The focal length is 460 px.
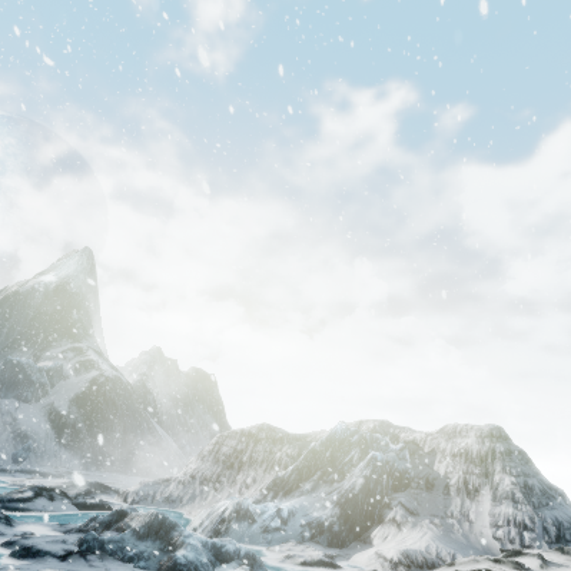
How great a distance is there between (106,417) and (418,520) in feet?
117

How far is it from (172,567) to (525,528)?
12.9 m

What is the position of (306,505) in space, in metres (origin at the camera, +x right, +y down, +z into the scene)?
(0.86, 9.18, 17.95)

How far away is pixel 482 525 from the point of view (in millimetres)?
16584

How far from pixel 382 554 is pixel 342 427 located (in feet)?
30.6

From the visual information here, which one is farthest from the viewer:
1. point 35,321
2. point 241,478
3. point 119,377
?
point 35,321

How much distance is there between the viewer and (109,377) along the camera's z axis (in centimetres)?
4749

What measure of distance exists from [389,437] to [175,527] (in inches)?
632

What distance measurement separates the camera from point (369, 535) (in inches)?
639

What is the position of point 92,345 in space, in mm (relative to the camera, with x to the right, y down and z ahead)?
(-25679, 8394, 58390)

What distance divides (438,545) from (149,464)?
3457 centimetres

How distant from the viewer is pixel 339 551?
49.9 ft

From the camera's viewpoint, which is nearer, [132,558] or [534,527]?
[132,558]

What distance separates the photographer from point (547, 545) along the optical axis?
15.4 meters

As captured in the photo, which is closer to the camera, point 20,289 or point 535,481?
point 535,481

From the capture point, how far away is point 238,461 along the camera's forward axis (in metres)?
25.0

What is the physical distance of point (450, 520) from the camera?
55.6 ft

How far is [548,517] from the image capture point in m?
16.3

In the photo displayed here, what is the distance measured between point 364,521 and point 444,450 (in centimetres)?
617

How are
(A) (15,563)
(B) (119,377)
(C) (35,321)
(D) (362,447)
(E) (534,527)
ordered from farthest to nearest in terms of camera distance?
(C) (35,321) > (B) (119,377) > (D) (362,447) > (E) (534,527) > (A) (15,563)

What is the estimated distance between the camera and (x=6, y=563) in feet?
30.0

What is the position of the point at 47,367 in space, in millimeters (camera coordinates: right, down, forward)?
(-25676, 9114, 46944)

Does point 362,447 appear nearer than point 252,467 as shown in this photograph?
Yes
